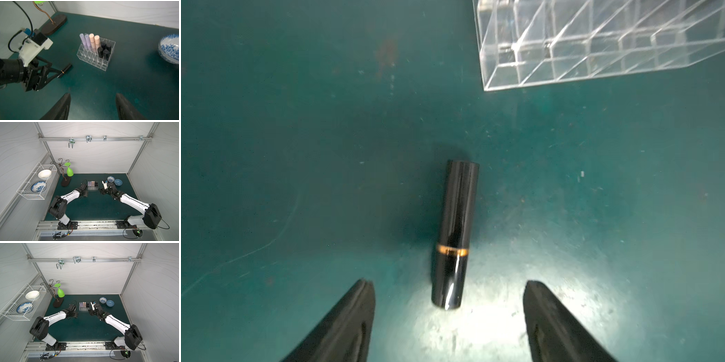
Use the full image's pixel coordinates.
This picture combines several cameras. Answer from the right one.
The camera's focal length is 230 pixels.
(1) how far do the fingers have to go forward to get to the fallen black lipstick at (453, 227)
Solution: 3.8 centimetres more.
